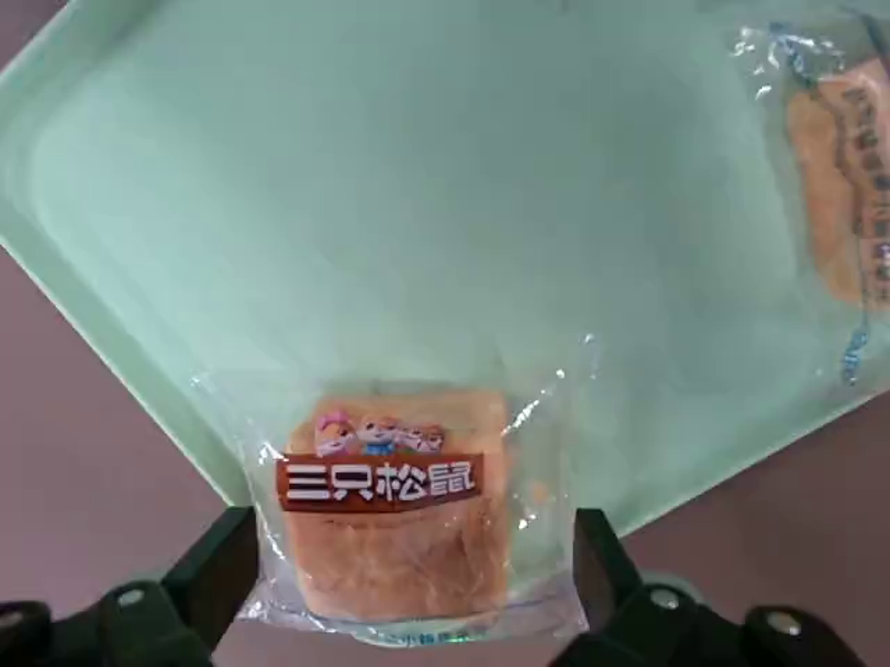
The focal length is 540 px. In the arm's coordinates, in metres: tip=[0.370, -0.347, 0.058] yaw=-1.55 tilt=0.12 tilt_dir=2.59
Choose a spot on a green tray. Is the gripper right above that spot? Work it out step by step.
Green tray: at (320, 188)
Going straight down, the gripper lands at: (429, 474)
Error right in the picture ~ -0.042 m
Error up in the picture ~ 0.094 m
Picture right, in the arm's axes = (cos(yaw), sin(yaw)) = (cos(-1.55), sin(-1.55)) = (0.021, -1.000)
Picture up, in the arm's axes = (-sin(yaw), cos(yaw)) = (1.000, 0.021)
Move = error right * picture right + error up * picture up = -0.042 * (0.021, -1.000) + 0.094 * (1.000, 0.021) = (0.093, 0.044) m
Target = tip + move = (0.370, -0.347) + (0.093, 0.044) = (0.463, -0.303) m
Length of the move = sqrt(0.093**2 + 0.044**2) = 0.103 m
Lined up (within 0.02 m)? 0.103 >= 0.02, so no
